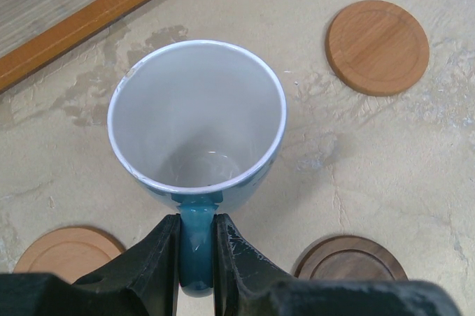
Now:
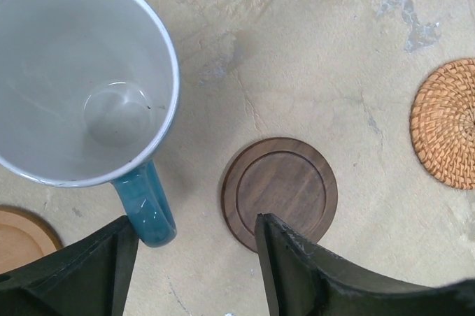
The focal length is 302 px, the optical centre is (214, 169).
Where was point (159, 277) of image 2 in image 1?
out of view
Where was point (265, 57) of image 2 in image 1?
[360, 161]
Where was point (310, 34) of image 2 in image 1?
[406, 150]
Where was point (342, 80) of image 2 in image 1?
[431, 198]
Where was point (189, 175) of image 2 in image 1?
[268, 250]
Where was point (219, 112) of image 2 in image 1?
[308, 199]
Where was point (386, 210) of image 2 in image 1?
out of view
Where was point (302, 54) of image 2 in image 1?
[396, 166]
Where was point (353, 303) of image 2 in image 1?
on the gripper
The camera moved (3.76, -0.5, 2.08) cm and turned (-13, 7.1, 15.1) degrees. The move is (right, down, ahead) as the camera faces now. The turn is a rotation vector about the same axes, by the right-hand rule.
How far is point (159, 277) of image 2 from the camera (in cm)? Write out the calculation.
In image 1: out of view, so can't triangulate
Depth ≈ 22.0 cm
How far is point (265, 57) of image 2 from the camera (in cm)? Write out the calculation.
In image 1: (360, 161)
Lens distortion: small
Without the rotation = (360, 161) rotated by (13, -7.1, -15.1) degrees = (306, 60)
Parallax in x = 306 - 265 = 41 px
Pixels from centre = 306 - 214 = 92 px
Depth = (focal length * move right - pixels from centre * move ahead) / parallax = (302 * 3.76 - 92 * 2.08) / 41 = (1135.52 - 191.36) / 41 = 944.16 / 41 = 23.0 cm
